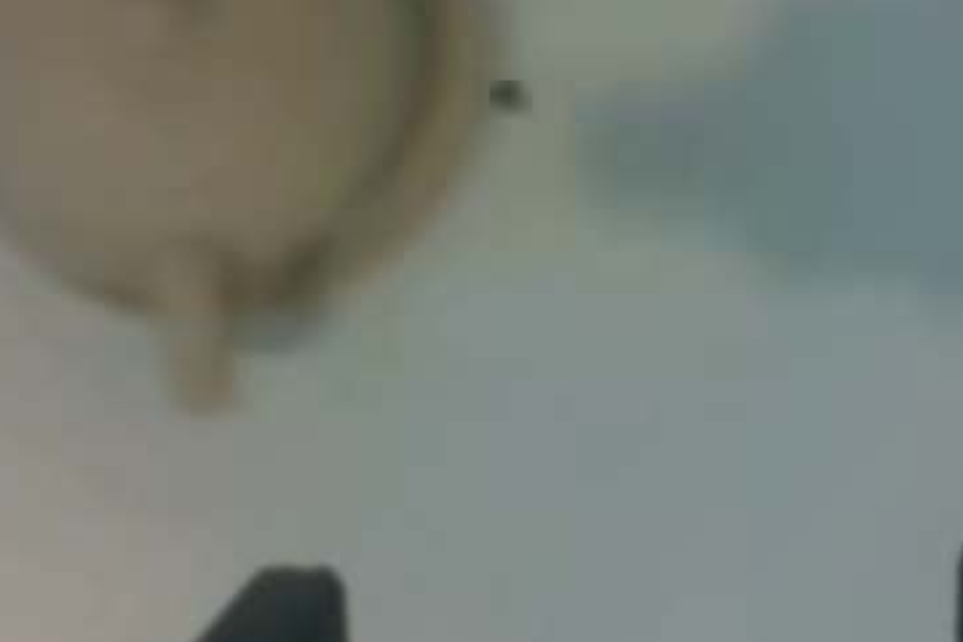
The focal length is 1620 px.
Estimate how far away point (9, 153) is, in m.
0.286
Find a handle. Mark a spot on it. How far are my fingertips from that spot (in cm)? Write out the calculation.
Where the fingertips would meet: at (614, 617), depth: about 12.0 cm
Handle: at (185, 274), depth: about 29.0 cm
Forward = object depth - fingertip depth = 29.0 - 12.0 = 17.0 cm
Right of the fingertips: about -7.3 cm
Down from the fingertips: about -1.9 cm
Distance = sqrt(forward^2 + right^2 + down^2) = sqrt(17.0^2 + (-7.3)^2 + (-1.9)^2) = 18.6 cm
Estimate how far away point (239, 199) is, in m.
0.285
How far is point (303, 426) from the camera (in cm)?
34.6
